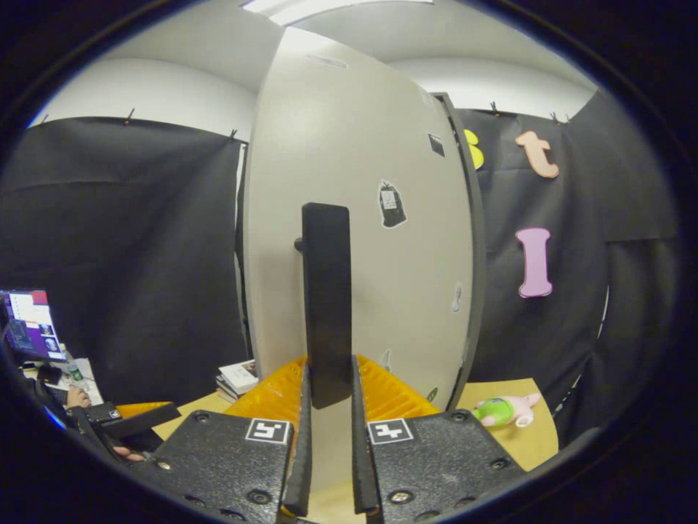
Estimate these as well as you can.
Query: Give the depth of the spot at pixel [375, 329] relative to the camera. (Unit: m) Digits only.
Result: 0.188
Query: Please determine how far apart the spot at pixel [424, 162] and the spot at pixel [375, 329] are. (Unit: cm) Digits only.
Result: 22.3
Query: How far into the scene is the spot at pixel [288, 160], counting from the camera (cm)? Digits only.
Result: 13.5
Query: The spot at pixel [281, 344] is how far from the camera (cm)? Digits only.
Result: 13.2
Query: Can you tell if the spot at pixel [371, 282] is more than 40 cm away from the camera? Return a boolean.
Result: false
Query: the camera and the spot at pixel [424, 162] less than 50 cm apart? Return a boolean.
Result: true
